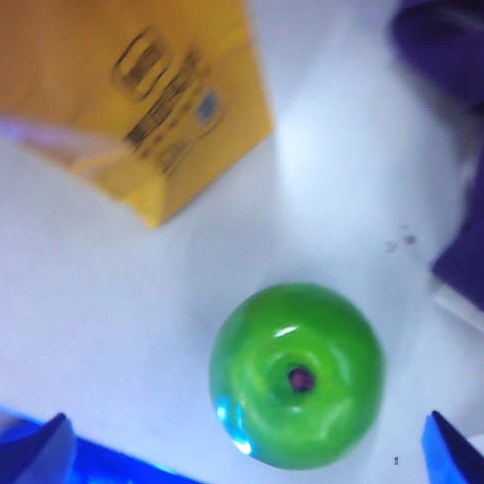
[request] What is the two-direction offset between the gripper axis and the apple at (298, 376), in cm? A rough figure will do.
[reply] right by 1 / down by 6
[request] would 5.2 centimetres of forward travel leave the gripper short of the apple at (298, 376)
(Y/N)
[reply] Y
